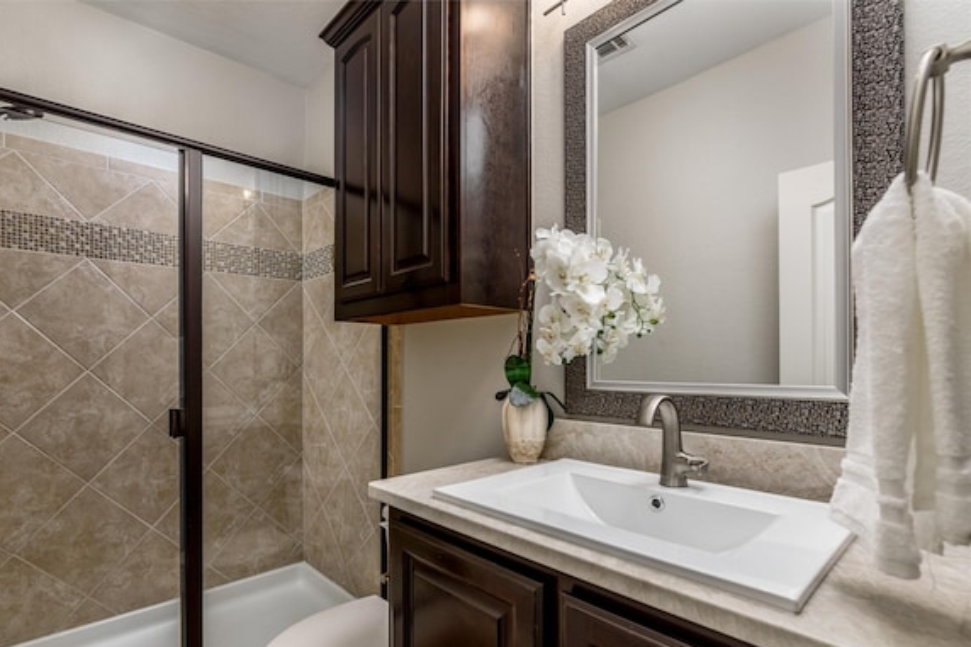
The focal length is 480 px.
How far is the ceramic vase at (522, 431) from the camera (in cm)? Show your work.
Edges: (532, 400), (532, 463)
Actual span ~ 15.6 cm
Span in pixels = 463 - 400 = 63 px
Depth = focal length * actual span / span in pixels = 480 * 15.6 / 63 = 118.9 cm
